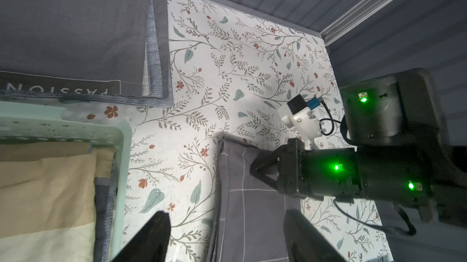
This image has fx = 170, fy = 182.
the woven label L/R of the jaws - left
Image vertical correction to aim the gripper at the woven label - up
